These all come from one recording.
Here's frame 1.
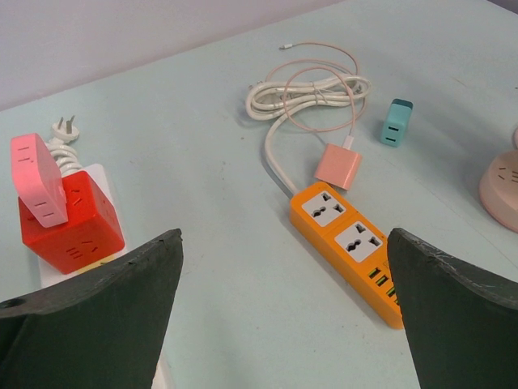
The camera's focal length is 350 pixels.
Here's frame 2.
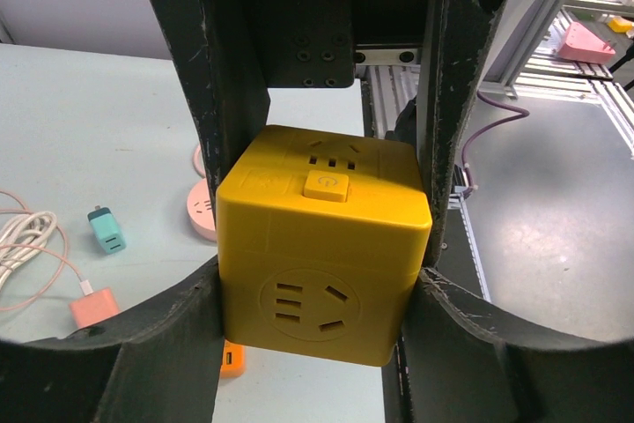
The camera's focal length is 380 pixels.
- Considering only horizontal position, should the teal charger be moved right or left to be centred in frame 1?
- left
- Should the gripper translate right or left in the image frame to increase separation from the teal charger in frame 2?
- right
